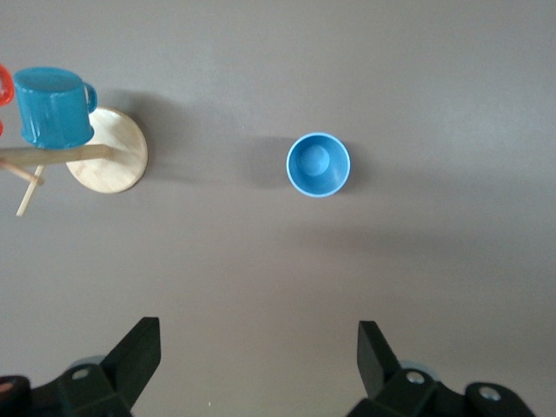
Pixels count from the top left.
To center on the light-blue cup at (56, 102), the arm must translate left.
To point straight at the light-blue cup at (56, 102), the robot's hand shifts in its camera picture up.
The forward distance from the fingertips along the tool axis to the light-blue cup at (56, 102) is 211 millimetres.
